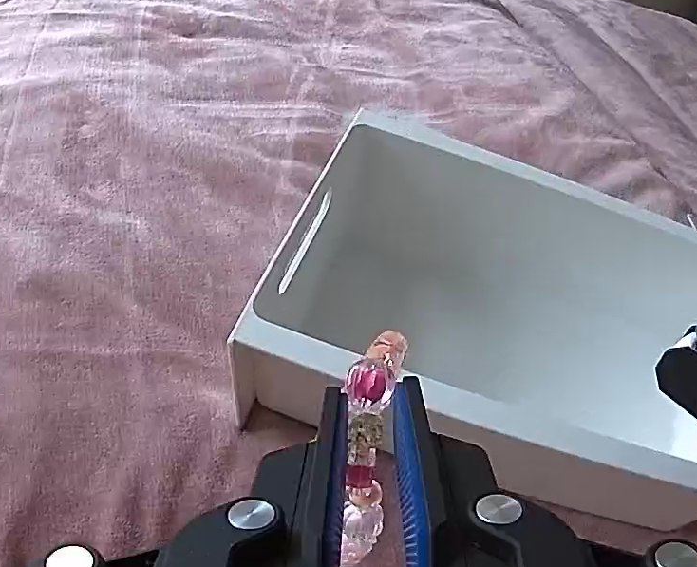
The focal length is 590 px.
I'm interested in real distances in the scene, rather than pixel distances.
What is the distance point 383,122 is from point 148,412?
0.224m

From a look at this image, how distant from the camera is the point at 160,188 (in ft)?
1.352

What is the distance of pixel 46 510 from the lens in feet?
0.858

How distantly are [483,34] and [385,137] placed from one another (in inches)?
12.01

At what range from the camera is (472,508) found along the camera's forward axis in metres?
0.075

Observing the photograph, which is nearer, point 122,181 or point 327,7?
point 122,181

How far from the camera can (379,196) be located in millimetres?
393

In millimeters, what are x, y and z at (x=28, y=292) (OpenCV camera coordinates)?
(-206, 8, 336)

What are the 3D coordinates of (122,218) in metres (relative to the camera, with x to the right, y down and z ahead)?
(-0.160, -0.044, 0.390)

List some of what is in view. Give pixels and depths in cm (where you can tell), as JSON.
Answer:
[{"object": "white open-topped bin", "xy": [505, 293], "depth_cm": 41.2}, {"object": "multicoloured clear-bead bracelet", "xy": [367, 436]}]

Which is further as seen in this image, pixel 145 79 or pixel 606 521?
pixel 145 79

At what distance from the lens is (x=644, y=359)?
1.283 feet

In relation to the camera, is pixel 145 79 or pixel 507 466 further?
pixel 145 79

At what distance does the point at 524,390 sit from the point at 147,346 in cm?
24.0

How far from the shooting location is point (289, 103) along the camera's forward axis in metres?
0.504

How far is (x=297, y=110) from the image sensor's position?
499mm

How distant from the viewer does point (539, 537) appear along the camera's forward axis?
0.221 ft
